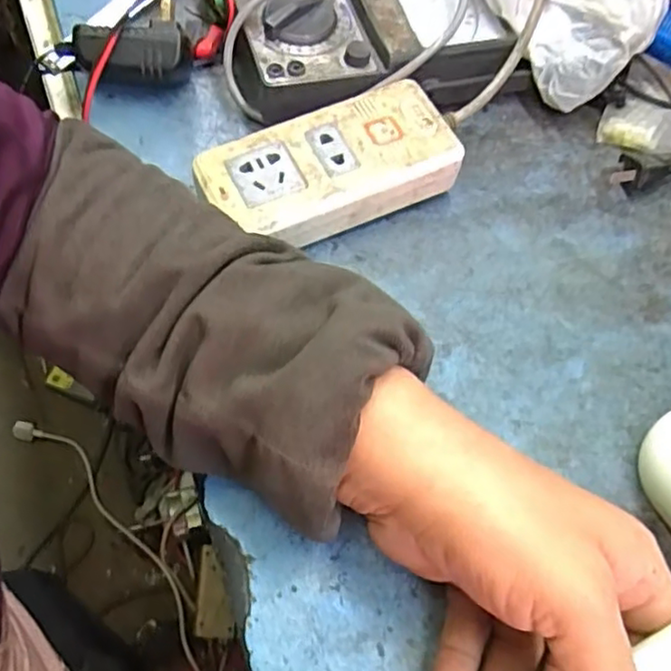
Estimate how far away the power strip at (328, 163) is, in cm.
38.7
